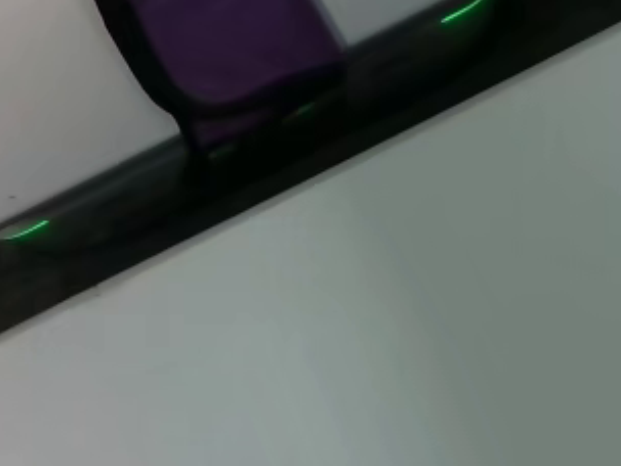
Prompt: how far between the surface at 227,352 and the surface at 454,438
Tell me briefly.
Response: Roughly 36mm.

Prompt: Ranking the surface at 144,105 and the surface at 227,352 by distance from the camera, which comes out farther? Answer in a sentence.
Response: My answer is the surface at 144,105.

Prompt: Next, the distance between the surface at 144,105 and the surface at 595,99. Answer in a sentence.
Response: They're about 583mm apart.

